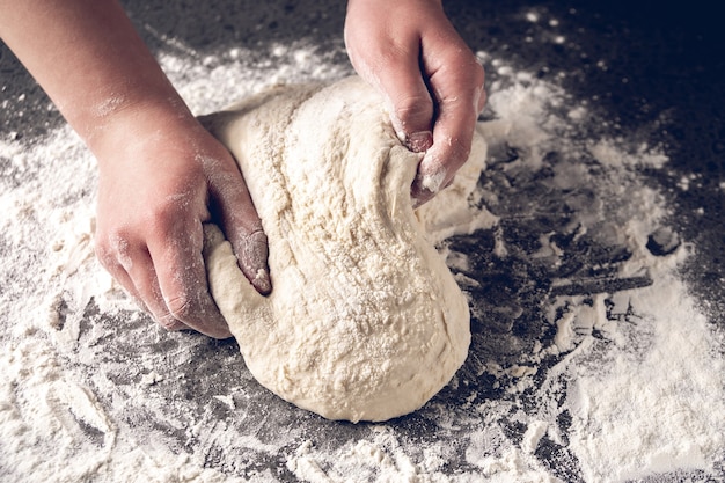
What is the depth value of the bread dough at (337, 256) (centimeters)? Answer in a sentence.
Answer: The bread dough at (337, 256) sits 69 centimeters from the camera.
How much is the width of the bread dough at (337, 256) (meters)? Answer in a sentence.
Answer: The physical width of the bread dough at (337, 256) comes out to 0.17 meters.
